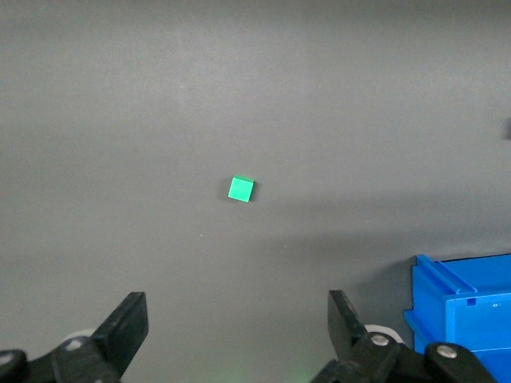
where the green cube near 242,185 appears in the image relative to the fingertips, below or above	above
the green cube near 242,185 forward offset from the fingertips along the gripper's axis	0.370 m
